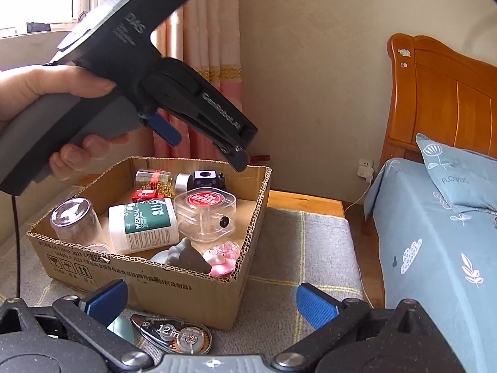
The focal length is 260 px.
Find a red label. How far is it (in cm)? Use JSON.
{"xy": [201, 199], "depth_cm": 34.5}
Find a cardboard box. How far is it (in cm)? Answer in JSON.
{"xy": [162, 289], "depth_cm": 22.7}
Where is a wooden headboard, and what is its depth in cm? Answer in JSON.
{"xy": [424, 106], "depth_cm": 78.8}
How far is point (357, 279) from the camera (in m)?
0.292
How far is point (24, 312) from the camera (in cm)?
6.9
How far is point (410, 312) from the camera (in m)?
0.071
